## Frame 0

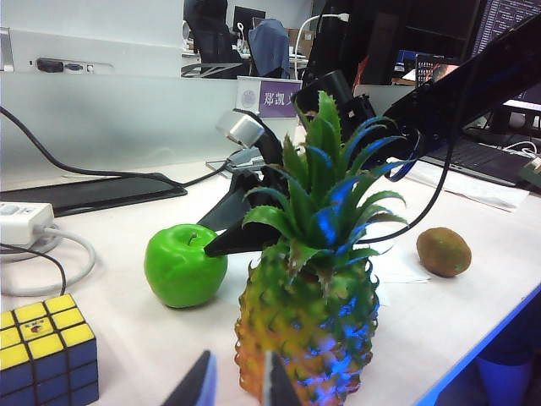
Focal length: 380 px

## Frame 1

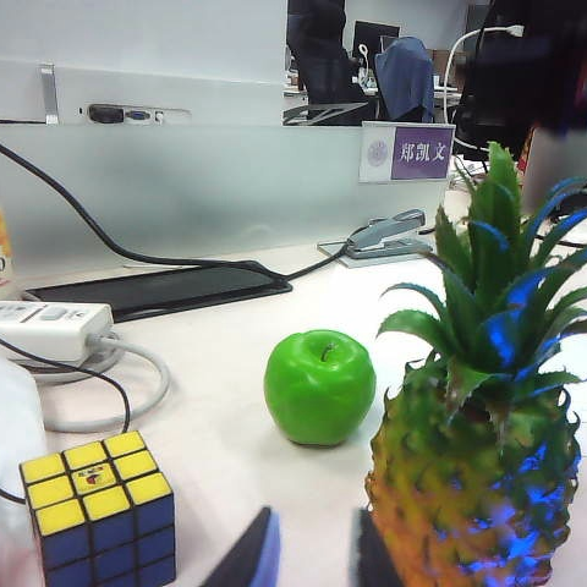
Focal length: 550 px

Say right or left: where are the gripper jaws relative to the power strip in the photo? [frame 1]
right
